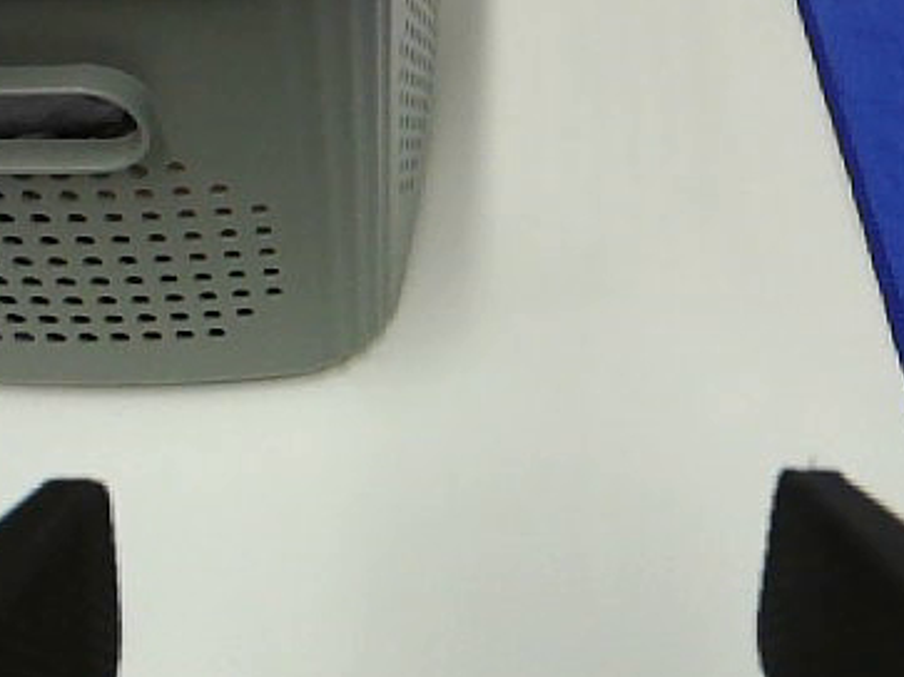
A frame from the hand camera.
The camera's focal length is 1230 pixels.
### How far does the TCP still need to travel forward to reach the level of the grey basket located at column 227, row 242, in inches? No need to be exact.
9 in

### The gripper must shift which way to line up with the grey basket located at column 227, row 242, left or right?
left

